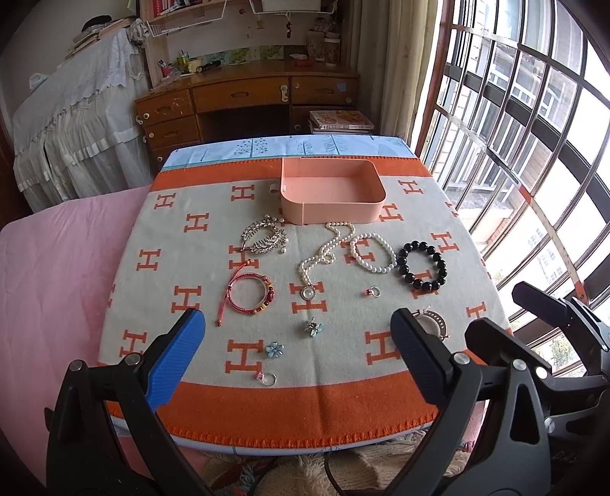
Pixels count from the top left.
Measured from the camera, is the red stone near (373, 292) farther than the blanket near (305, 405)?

yes

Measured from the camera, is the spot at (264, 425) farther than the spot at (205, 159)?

no

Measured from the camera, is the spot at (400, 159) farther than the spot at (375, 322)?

yes

